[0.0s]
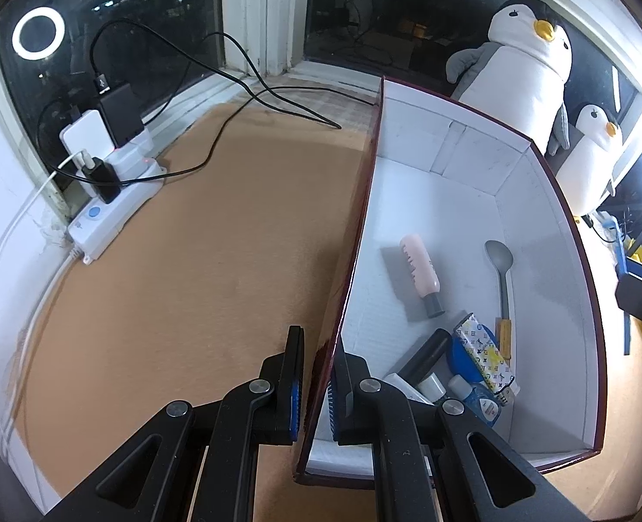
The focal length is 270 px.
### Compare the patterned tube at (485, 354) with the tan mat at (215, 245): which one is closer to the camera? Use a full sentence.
Depth-wise, of the patterned tube at (485, 354) and the tan mat at (215, 245), the nearer is the patterned tube.

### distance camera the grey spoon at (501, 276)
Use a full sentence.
The scene depth at the grey spoon at (501, 276) is 231 millimetres.

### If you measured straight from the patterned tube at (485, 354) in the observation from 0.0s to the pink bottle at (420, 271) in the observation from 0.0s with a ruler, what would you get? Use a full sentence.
The direct distance between the patterned tube at (485, 354) in the observation from 0.0s and the pink bottle at (420, 271) in the observation from 0.0s works out to 86 millimetres.

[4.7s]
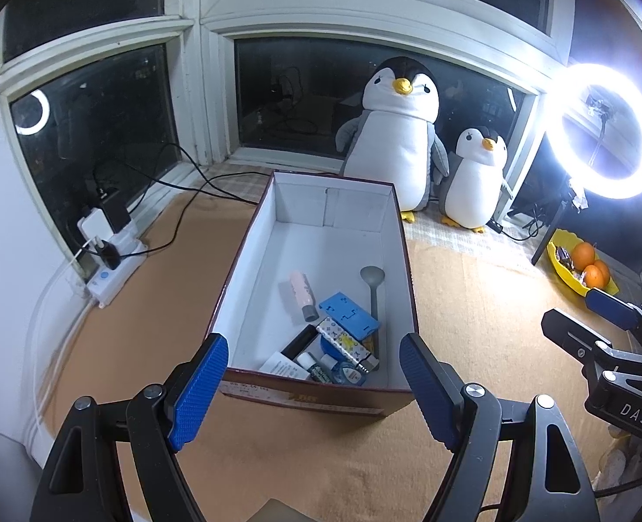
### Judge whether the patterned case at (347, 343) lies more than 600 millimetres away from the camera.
No.

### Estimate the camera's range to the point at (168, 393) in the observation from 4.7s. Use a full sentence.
From where the picture was taken, the point at (168, 393) in the observation from 4.7s is about 67 millimetres away.

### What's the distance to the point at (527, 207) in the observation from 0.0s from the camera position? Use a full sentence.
The photo places the point at (527, 207) in the observation from 0.0s at a depth of 222 millimetres.

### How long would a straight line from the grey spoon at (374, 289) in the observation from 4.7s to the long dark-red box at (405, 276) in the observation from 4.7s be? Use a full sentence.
The segment joining the grey spoon at (374, 289) in the observation from 4.7s and the long dark-red box at (405, 276) in the observation from 4.7s has a length of 98 millimetres.

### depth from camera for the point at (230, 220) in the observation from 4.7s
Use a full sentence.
The point at (230, 220) in the observation from 4.7s is at a depth of 466 millimetres.

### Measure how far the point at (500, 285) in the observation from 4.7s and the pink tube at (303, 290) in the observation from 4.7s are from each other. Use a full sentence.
Measured point to point, the point at (500, 285) in the observation from 4.7s and the pink tube at (303, 290) in the observation from 4.7s are 354 millimetres apart.

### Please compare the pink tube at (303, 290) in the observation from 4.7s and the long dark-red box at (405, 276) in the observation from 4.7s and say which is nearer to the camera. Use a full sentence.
Of the pink tube at (303, 290) in the observation from 4.7s and the long dark-red box at (405, 276) in the observation from 4.7s, nearest the camera position is the long dark-red box.

